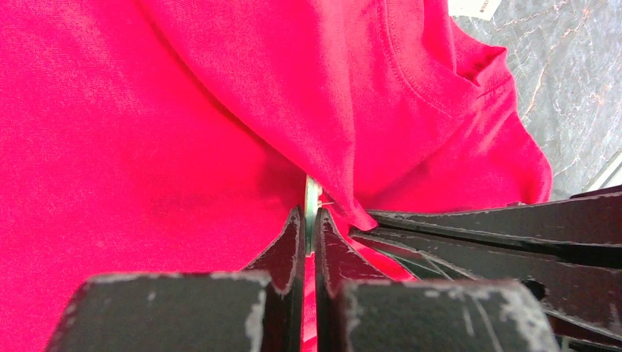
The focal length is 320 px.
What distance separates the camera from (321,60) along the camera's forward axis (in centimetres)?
14.0

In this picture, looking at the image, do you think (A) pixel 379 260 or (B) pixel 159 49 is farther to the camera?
(A) pixel 379 260

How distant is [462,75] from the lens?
0.646 ft

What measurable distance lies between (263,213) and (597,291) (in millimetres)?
128

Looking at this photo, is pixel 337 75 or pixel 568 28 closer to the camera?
pixel 337 75

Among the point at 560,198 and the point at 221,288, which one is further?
the point at 560,198

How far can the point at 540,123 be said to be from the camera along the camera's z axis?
28.5 cm

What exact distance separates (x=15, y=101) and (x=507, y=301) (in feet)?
0.478

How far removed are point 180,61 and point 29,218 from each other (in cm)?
7.9

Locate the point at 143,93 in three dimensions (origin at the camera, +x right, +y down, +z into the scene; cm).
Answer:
(-6.8, -3.3, 12.3)

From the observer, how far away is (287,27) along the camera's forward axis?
5.34 inches

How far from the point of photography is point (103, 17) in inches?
4.50

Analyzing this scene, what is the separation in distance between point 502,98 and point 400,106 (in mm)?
84

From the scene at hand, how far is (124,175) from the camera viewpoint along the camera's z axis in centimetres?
12.3

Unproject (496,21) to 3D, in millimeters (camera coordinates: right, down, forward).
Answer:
(136, -117, 236)

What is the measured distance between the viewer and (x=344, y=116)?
147 millimetres

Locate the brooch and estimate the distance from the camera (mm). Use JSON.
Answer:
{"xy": [312, 202], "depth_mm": 135}

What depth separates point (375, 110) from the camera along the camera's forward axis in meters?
0.173
